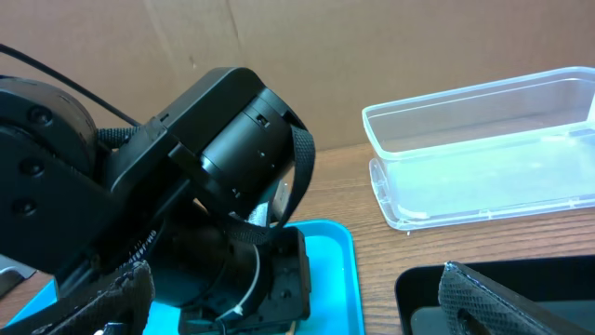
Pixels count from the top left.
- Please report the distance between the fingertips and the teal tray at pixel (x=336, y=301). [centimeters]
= 22.8
